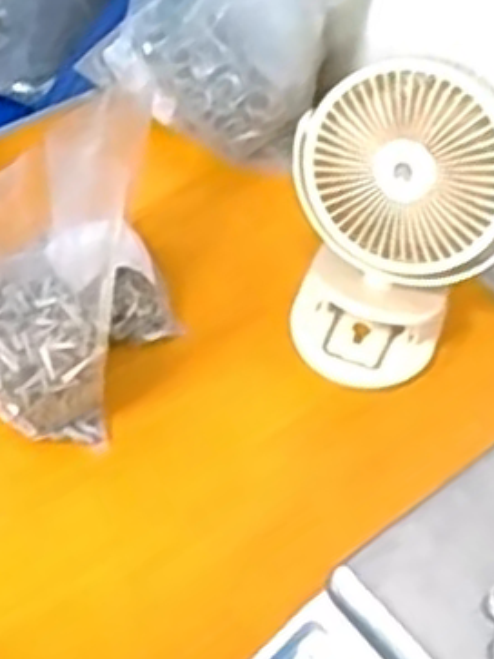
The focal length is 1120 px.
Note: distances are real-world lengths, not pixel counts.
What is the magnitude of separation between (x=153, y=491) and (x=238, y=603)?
0.085 metres

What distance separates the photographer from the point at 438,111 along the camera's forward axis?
0.681 metres

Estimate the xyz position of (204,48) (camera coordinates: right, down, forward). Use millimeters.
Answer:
(-31, -203, 796)

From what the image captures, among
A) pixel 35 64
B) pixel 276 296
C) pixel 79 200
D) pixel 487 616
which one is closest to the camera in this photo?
pixel 487 616

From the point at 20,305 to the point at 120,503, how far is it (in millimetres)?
133

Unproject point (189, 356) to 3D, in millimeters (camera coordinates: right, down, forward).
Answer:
(-39, 18, 757)

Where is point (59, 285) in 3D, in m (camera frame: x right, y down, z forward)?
(-0.118, -0.027, 0.698)

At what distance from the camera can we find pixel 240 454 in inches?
28.01

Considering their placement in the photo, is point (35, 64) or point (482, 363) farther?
point (35, 64)

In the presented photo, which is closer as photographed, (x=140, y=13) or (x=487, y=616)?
(x=487, y=616)

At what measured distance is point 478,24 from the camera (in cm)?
79.8

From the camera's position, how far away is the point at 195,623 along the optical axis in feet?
2.075

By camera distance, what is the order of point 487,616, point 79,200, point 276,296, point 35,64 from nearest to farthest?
point 487,616 < point 79,200 < point 276,296 < point 35,64

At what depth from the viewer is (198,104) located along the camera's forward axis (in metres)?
0.821

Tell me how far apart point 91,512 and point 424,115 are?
1.025 feet

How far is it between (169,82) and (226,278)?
0.152 m

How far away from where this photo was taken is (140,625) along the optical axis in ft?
2.064

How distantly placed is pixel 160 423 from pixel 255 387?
0.072m

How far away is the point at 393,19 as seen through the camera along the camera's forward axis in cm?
80.1

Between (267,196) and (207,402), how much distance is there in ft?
0.610

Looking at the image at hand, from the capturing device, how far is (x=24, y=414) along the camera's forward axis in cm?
66.6

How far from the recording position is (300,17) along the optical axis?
785 mm

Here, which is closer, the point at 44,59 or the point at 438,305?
the point at 438,305
